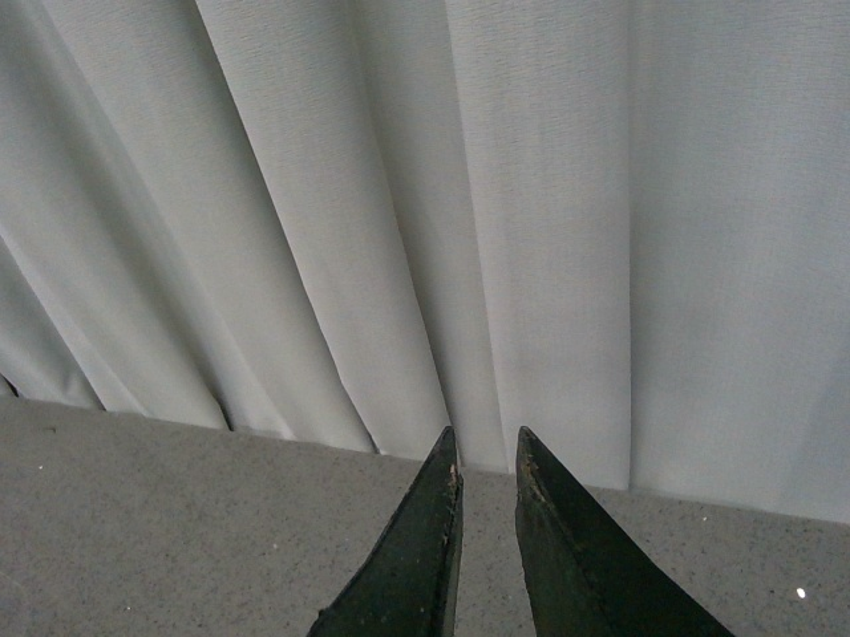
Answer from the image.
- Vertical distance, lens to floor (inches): 15.3
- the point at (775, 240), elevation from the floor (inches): 8.7
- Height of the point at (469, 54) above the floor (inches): 13.3
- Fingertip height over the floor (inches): 12.2
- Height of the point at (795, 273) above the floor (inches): 8.1
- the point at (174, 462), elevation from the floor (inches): 0.0
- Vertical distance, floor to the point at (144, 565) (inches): 0.0
